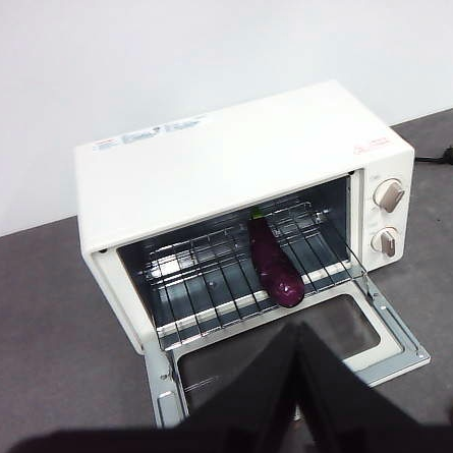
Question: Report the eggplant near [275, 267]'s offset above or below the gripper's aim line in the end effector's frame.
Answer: The gripper should go 133 millimetres down.

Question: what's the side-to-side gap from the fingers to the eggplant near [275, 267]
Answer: Probably 25 millimetres to the left.

